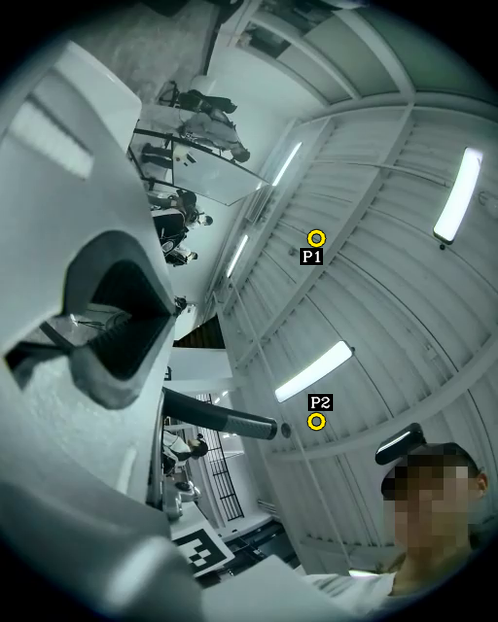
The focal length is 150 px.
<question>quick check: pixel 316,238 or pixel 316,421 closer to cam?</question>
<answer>pixel 316,421</answer>
